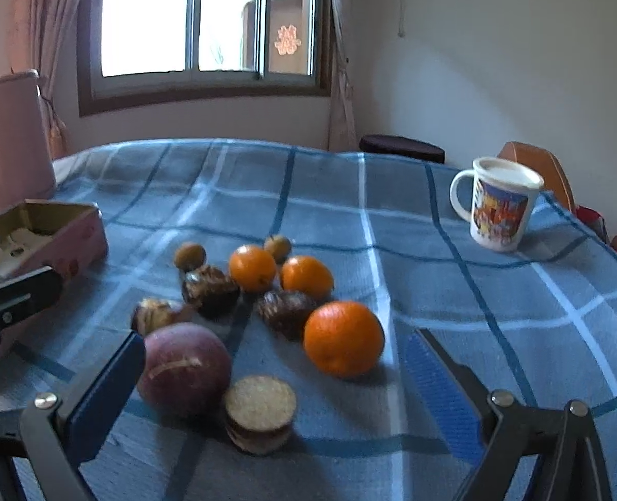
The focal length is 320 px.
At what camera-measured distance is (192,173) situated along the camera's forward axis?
0.430m

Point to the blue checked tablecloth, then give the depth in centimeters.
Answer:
(438,251), 33.3 centimeters

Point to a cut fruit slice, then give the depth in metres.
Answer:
[261, 412], 0.125 metres

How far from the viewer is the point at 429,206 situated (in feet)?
1.361

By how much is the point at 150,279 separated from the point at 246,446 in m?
0.171

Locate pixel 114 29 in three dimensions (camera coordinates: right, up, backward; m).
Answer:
(-0.808, 0.965, -0.916)

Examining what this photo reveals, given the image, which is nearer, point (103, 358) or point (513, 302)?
point (103, 358)

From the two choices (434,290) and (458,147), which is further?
(458,147)

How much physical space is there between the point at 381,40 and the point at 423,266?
2.566 metres

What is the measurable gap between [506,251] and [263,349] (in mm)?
324

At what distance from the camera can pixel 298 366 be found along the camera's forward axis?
0.185 meters

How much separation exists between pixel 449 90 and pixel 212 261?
2.448m

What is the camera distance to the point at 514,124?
6.037ft

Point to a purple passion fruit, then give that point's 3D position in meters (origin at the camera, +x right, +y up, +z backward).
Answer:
(183,368), at (-0.052, -0.051, -0.120)

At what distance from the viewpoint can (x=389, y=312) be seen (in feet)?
0.737

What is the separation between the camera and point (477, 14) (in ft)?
5.245

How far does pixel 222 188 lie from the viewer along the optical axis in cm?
41.0

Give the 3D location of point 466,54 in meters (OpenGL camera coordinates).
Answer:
(1.233, 1.435, -1.820)

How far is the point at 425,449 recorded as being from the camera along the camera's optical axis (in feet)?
0.433

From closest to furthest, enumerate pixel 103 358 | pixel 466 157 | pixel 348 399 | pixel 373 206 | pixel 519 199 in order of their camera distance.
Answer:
pixel 103 358, pixel 348 399, pixel 519 199, pixel 373 206, pixel 466 157

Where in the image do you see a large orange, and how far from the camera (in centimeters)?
(342, 337), 16.3 centimeters
